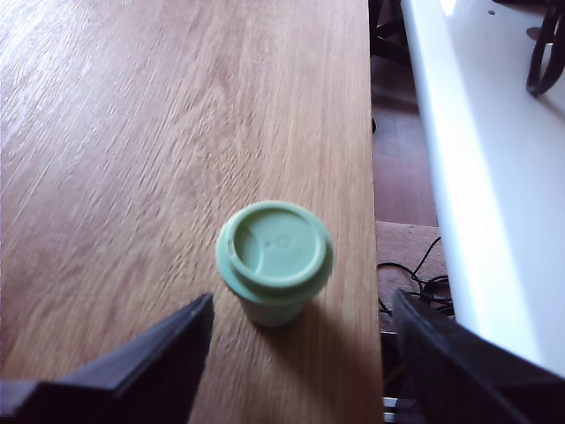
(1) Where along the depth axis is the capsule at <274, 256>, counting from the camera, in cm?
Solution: 11.8 cm.
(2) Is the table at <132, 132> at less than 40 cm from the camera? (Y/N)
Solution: Y.
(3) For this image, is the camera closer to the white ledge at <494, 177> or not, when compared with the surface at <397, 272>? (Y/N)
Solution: Y.
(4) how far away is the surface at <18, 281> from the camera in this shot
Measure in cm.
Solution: 15.2 cm.
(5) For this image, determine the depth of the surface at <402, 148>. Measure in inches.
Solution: 50.6 in.
